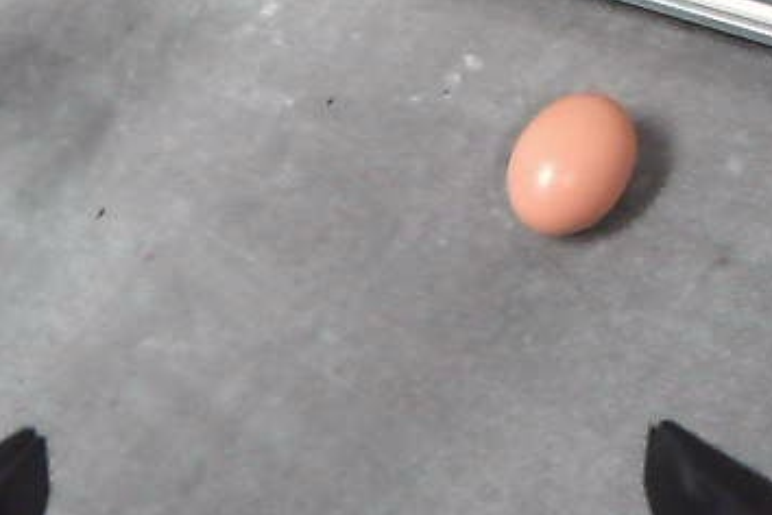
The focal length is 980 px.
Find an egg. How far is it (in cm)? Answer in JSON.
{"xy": [570, 162], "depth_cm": 35.6}
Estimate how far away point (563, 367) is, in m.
0.352
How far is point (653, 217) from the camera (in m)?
0.372
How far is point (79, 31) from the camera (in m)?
0.553
